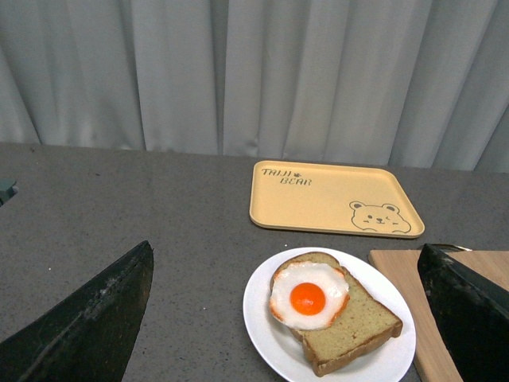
Is the target, the plate located at (384, 365), left or right of where the fingers are?
right
What is the depth gap between the gripper fingertips and the plate located at (384, 365), along the approach direction only?
roughly 11.9 centimetres
From the hand camera, give the plate located at (384, 365)'s vertical offset from the gripper centerline.
25.5 centimetres down
